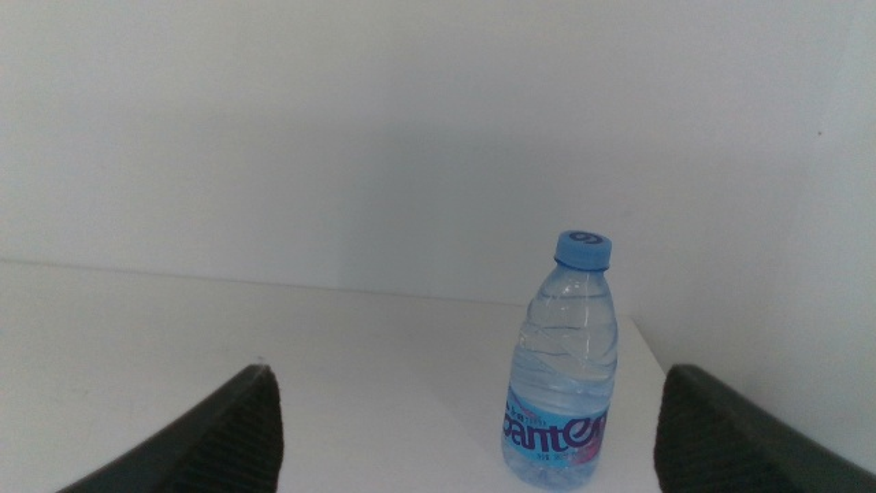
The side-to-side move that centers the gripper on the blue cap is 8 cm to the right.
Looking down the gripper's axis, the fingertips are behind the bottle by 23 cm.
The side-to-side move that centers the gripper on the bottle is 7 cm to the right.
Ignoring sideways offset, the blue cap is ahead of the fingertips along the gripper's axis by 24 cm.
